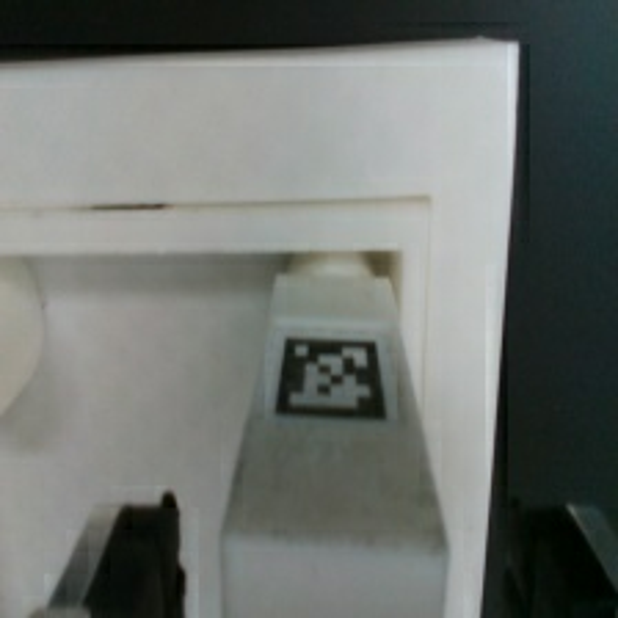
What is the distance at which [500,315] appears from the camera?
0.383ft

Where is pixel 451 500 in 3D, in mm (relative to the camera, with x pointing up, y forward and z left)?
(-33, 128, -40)

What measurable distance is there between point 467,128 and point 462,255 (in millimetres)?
18

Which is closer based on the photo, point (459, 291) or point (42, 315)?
point (459, 291)

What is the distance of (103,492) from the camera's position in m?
0.163

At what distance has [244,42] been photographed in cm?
13.2

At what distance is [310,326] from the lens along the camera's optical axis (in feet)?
0.331

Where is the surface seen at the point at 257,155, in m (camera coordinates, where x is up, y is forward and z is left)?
(0.021, 0.110, 0.014)

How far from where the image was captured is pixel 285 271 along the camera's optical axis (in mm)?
143

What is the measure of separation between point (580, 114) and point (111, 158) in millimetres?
135

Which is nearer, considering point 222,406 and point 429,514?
point 429,514

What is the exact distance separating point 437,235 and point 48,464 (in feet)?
0.476

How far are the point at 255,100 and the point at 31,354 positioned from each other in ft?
0.327

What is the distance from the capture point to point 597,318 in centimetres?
14.6

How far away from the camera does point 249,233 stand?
114 mm

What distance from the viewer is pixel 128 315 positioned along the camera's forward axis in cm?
14.8

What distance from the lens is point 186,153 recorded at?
0.111 metres

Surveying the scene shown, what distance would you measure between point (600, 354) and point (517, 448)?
0.106 ft

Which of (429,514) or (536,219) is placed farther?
(536,219)

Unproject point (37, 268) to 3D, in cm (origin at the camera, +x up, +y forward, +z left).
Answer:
(0.7, 14.6, 9.2)

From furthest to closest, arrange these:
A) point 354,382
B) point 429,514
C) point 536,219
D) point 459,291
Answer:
point 536,219 → point 459,291 → point 354,382 → point 429,514

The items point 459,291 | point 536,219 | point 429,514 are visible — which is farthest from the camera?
point 536,219

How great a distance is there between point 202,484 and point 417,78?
11.0 centimetres
